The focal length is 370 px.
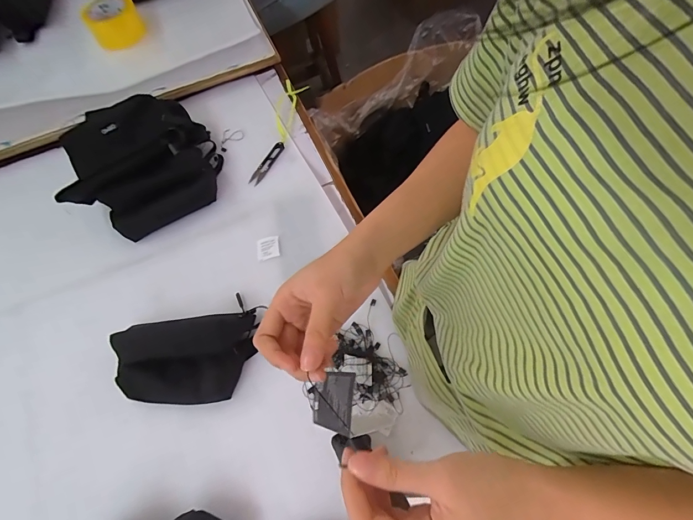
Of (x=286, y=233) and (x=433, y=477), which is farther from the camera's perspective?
(x=286, y=233)

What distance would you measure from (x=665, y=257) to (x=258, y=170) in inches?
25.73

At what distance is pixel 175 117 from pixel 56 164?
0.249 m

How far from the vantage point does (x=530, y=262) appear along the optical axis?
0.228 metres

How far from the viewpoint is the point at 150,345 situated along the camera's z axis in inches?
21.04

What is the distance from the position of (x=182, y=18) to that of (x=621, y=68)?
110.4cm

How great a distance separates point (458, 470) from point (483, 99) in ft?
0.921

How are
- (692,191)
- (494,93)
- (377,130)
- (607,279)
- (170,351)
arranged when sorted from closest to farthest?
(692,191) < (607,279) < (494,93) < (170,351) < (377,130)

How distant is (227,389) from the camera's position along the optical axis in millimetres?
543

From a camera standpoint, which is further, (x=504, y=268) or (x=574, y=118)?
(x=504, y=268)

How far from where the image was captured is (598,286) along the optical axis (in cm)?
19.1

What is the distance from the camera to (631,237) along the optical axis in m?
0.176

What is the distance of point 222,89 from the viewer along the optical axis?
2.644 feet

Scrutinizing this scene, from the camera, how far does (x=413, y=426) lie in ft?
1.706

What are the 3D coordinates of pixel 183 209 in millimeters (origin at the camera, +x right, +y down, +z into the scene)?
(-291, -89, 664)

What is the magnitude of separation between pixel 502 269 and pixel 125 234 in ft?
2.081

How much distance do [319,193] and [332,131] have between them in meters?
0.538

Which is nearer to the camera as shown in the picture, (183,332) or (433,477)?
(433,477)

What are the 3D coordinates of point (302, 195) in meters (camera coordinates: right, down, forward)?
(-0.081, -0.118, 0.676)

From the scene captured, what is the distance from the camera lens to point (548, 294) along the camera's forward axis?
220 mm

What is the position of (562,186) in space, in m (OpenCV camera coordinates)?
(0.116, -0.039, 0.200)

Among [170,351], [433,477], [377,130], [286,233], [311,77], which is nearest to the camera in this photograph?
[433,477]

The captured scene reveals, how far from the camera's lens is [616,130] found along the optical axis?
178 millimetres
